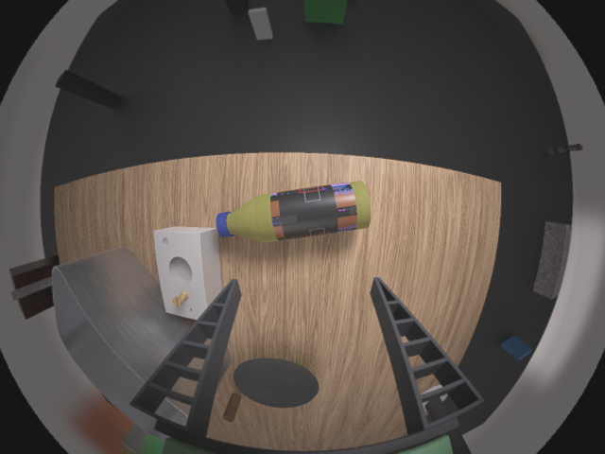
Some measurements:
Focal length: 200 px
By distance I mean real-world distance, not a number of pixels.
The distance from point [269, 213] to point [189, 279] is 6 inches.
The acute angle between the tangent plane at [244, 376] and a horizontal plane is 32 degrees.
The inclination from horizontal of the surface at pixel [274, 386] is 1 degree.
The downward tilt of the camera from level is 83 degrees.
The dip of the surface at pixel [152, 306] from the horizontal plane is 90 degrees.
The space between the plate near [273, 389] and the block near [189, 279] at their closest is 4 inches.
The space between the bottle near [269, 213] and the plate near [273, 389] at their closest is 7 inches.
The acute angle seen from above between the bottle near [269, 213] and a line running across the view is 8 degrees.
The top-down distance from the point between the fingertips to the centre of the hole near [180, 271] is 6 inches.
